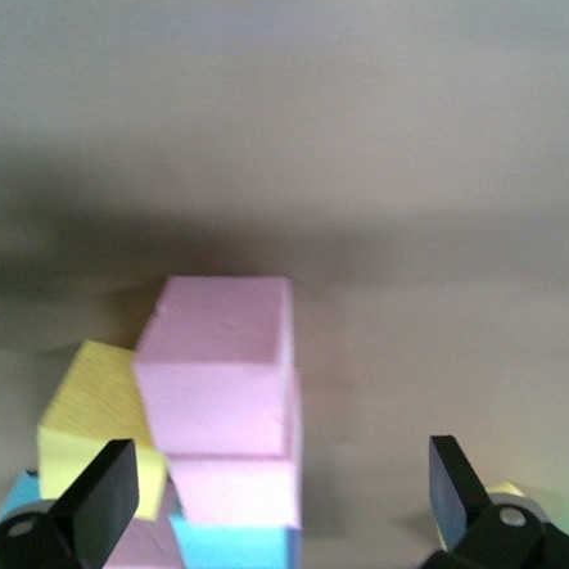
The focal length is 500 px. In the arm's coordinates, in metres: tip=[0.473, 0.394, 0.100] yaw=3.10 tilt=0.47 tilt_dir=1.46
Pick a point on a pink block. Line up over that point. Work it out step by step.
Pink block: at (218, 370)
Going straight down, the gripper lands at: (301, 268)
Gap right in the picture ≈ -0.030 m
Gap up in the picture ≈ -0.007 m
Picture right, in the arm's axes = (cos(yaw), sin(yaw)) = (cos(3.10), sin(3.10)) = (-0.999, 0.042)
Picture up, in the arm's axes = (-sin(yaw), cos(yaw)) = (-0.042, -0.999)
Move = gap right × picture right + gap up × picture up = -0.030 × (-0.999, 0.042) + (-0.007) × (-0.042, -0.999) = (0.030, 0.006) m
New position = tip + move = (0.473, 0.394) + (0.030, 0.006) = (0.503, 0.400) m
Length of the move = √(0.030² + 0.006²) = 0.031 m
Lined up to begin with (within 0.02 m)? 0.031 ≥ 0.02, so no
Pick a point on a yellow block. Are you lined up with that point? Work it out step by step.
Yellow block: at (90, 421)
Going straight down, the gripper lands at: (301, 268)
Gap right in the picture ≈ -0.098 m
Gap up in the picture ≈ -0.051 m
Picture right, in the arm's axes = (cos(yaw), sin(yaw)) = (cos(3.10), sin(3.10)) = (-0.999, 0.042)
Picture up, in the arm's axes = (-sin(yaw), cos(yaw)) = (-0.042, -0.999)
Move = gap right × picture right + gap up × picture up = -0.098 × (-0.999, 0.042) + (-0.051) × (-0.042, -0.999) = (0.100, 0.047) m
New position = tip + move = (0.473, 0.394) + (0.100, 0.047) = (0.573, 0.441) m
Length of the move = √(0.100² + 0.047²) = 0.110 m
Lined up (within 0.02 m)? 0.110 ≥ 0.02, so no
